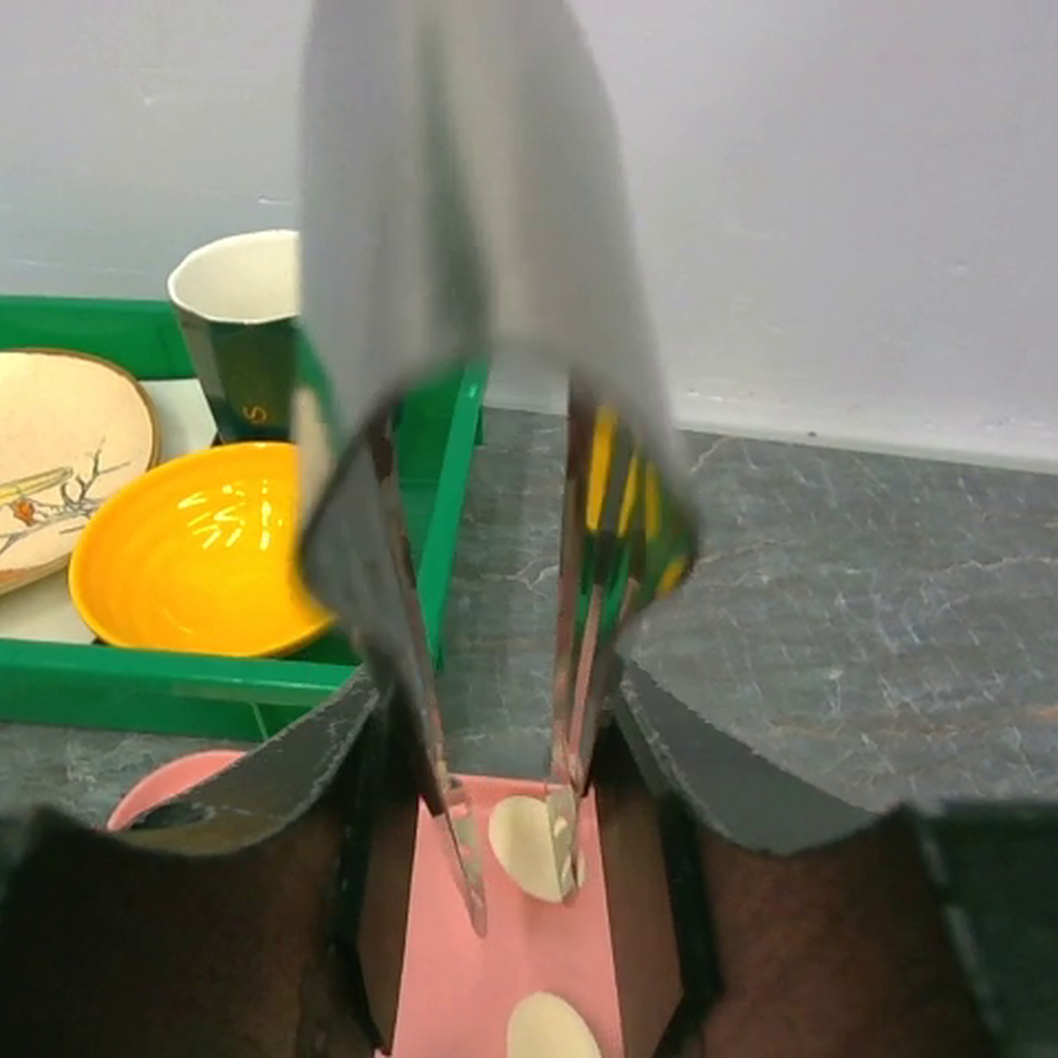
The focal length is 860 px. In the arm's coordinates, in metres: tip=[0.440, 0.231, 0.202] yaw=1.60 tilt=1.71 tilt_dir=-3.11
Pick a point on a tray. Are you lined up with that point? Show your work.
Tray: at (457, 992)
Where the gripper would land, going straight down: (510, 1015)
Error right in the picture ≈ -0.018 m
Error up in the picture ≈ 0.011 m
Picture right, in the arm's axes = (cos(yaw), sin(yaw)) = (cos(1.60), sin(1.60)) = (-0.029, 1.000)
Picture up, in the arm's axes = (-sin(yaw), cos(yaw)) = (-1.000, -0.029)
Move = error right * picture right + error up * picture up = -0.018 * (-0.029, 1.000) + 0.011 * (-1.000, -0.029) = (-0.010, -0.018) m
New position = tip + move = (0.440, 0.231) + (-0.010, -0.018) = (0.430, 0.213) m
Length of the move = sqrt((-0.010)^2 + (-0.018)^2) = 0.021 m
Lined up (within 0.02 m)? 0.021 >= 0.02, so no
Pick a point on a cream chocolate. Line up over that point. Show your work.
Cream chocolate: at (527, 847)
Where the gripper would land, going straight down: (510, 1015)
Error right in the picture ≈ 0.006 m
Error up in the picture ≈ 0.058 m
Picture right, in the arm's axes = (cos(yaw), sin(yaw)) = (cos(1.60), sin(1.60)) = (-0.029, 1.000)
Picture up, in the arm's axes = (-sin(yaw), cos(yaw)) = (-1.000, -0.029)
Move = error right * picture right + error up * picture up = 0.006 * (-0.029, 1.000) + 0.058 * (-1.000, -0.029) = (-0.058, 0.004) m
New position = tip + move = (0.440, 0.231) + (-0.058, 0.004) = (0.382, 0.235) m
Length of the move = sqrt((-0.058)^2 + 0.004^2) = 0.058 m
Lined up already (within 0.02 m)? 0.058 >= 0.02, so no
